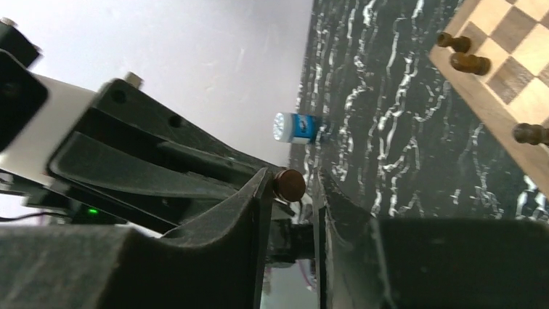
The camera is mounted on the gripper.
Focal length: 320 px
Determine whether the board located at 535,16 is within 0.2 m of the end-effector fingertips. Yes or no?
No
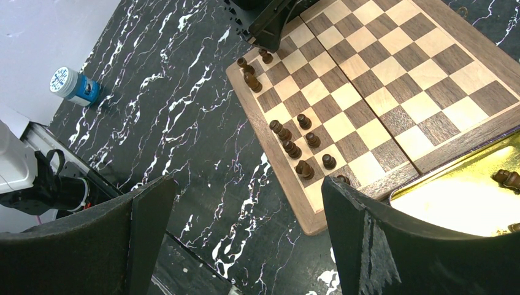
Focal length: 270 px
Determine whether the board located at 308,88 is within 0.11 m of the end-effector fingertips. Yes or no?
No
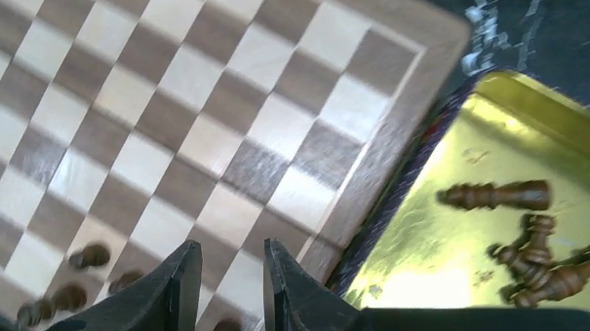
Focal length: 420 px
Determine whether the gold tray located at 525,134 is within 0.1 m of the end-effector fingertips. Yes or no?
No
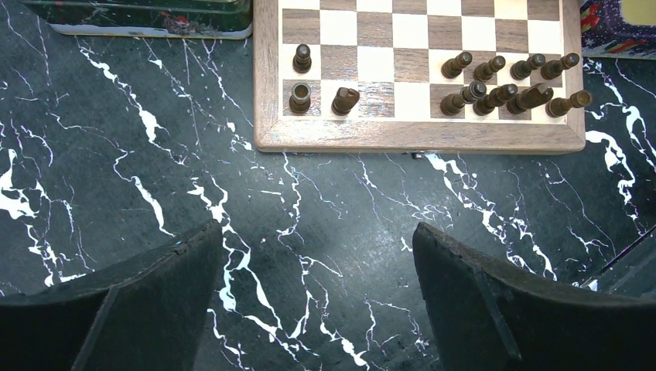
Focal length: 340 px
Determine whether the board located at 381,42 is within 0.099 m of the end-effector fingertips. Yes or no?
No
